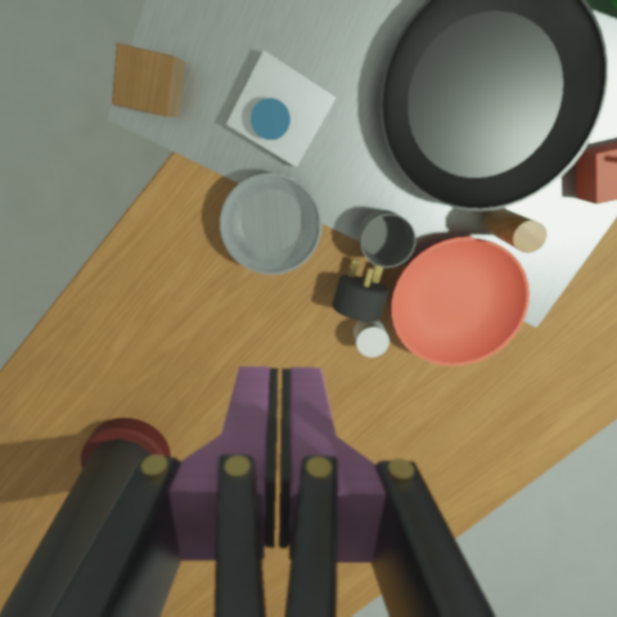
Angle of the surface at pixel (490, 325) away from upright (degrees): 56
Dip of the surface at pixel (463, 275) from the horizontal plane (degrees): 0
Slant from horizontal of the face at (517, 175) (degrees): 28
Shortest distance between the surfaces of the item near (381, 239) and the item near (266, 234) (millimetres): 34
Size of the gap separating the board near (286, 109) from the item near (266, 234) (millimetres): 9
